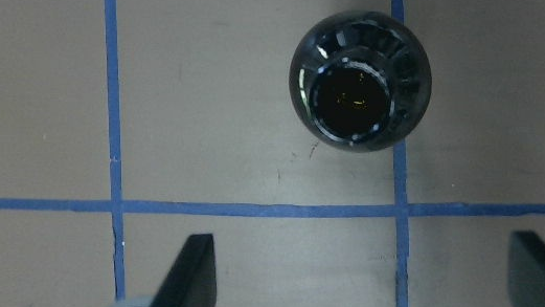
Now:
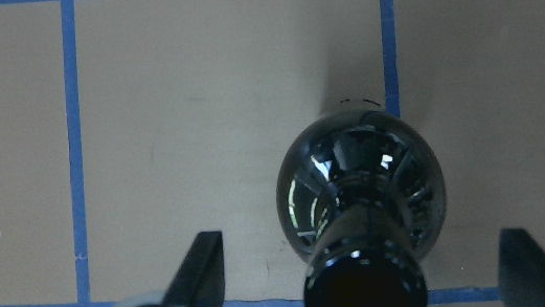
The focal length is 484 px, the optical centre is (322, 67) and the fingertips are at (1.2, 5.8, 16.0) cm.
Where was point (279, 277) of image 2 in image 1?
[289, 185]
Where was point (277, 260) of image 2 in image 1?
[287, 170]
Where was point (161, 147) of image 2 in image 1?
[188, 66]
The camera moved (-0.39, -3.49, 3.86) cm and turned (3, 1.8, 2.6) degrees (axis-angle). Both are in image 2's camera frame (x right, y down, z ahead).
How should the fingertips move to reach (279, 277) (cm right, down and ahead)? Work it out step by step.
Match in image 1: (289, 185)
Lens distortion: small
Without the rotation = (289, 185) rotated by (-3, -1.8, -2.6) degrees = (279, 214)
Parallax in y = 214 - 277 = -63 px
Pixels from centre = 214 - 67 = 147 px
Depth = (focal length * move down - pixels from centre * move ahead) / parallax = (484 * (-3.49) - 147 * 3.86) / (-63) = (-1689.16 - 567.42) / (-63) = -2256.58 / (-63) = 35.8 cm
Right of the camera = (x - centre x) * depth / focal length = (279 - 322) * 35.8 / 484 = -3.2 cm
Down from the camera = (y - centre y) * depth / focal length = (277 - 67) * 35.8 / 484 = 15.5 cm
Offset = (right, down, depth) - fingertips = (-3.2, 15.5, 35.8) - (1.2, 5.8, 16.0) = (-4.4, 9.7, 19.8) cm
Is that point where the fingertips would close? no
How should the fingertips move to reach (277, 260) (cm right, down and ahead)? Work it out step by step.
Match in image 1: (287, 170)
Lens distortion: small
Without the rotation = (287, 170) rotated by (-3, -1.8, -2.6) degrees = (276, 199)
Parallax in y = 199 - 260 = -61 px
Pixels from centre = 199 - 67 = 132 px
Depth = (focal length * move down - pixels from centre * move ahead) / parallax = (484 * (-3.49) - 132 * 3.86) / (-61) = (-1689.16 - 509.52) / (-61) = -2198.68 / (-61) = 36.0 cm
Right of the camera = (x - centre x) * depth / focal length = (277 - 322) * 36.0 / 484 = -3.3 cm
Down from the camera = (y - centre y) * depth / focal length = (260 - 67) * 36.0 / 484 = 14.4 cm
Offset = (right, down, depth) - fingertips = (-3.3, 14.4, 36.0) - (1.2, 5.8, 16.0) = (-4.5, 8.6, 20.0) cm
Is that point where the fingertips would close? no
